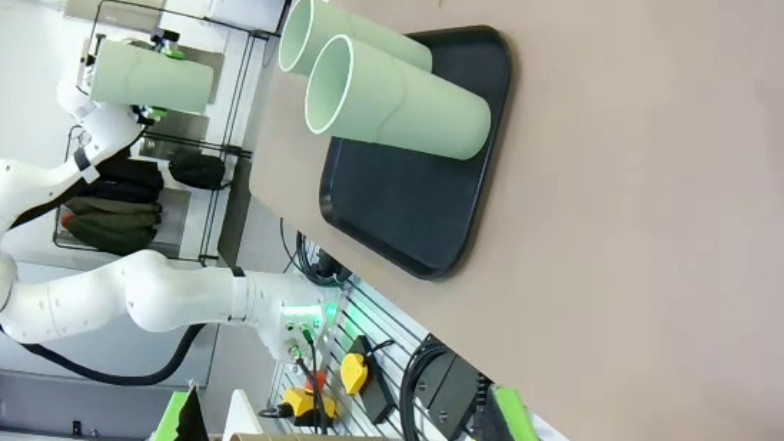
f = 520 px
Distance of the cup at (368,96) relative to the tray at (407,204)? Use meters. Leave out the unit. 0.201
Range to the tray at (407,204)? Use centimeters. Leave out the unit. 57.7
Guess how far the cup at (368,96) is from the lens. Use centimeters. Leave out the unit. 39.7
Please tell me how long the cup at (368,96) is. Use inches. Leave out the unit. 6.8
